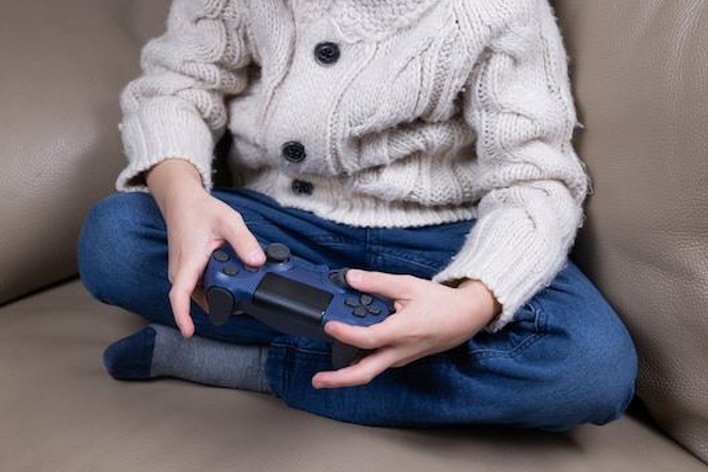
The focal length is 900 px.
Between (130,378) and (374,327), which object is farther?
(130,378)

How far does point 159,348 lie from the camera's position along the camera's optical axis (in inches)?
29.0

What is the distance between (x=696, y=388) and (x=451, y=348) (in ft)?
0.64

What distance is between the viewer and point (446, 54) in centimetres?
72

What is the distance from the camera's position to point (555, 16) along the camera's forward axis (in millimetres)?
813

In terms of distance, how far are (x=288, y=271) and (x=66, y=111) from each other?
364 millimetres

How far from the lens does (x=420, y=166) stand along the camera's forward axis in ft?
2.60

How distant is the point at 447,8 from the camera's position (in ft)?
2.37

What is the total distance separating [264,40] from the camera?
2.57 feet

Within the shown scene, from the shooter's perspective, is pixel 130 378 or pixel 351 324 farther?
pixel 130 378

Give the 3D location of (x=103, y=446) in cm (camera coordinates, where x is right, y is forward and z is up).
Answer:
(-18, 65, -15)

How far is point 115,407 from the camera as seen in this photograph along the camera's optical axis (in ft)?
2.26

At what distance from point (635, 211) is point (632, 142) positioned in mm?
57

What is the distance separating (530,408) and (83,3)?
0.60 metres

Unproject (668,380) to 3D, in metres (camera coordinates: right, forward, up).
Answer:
(0.25, 0.71, -0.11)

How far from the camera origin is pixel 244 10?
0.79 metres

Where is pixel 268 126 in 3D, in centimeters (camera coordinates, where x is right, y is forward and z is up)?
(-7, 79, 10)

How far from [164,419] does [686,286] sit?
41cm

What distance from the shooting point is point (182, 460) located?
635 millimetres

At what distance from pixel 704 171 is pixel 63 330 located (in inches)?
21.8

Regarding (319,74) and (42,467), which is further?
(319,74)
